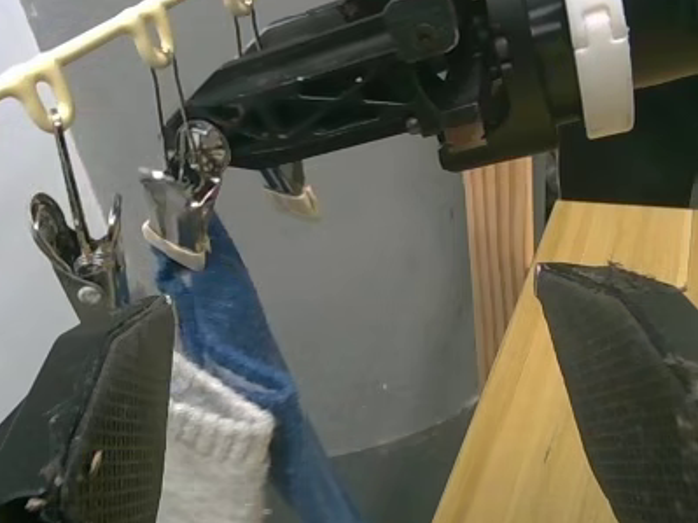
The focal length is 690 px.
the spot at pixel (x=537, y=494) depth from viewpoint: 33.4 cm
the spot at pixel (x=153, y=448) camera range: 9.0 cm
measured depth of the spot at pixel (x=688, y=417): 6.9 cm
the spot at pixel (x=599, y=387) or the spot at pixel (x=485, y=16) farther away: The spot at pixel (x=485, y=16)
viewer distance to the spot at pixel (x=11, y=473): 6.3 cm
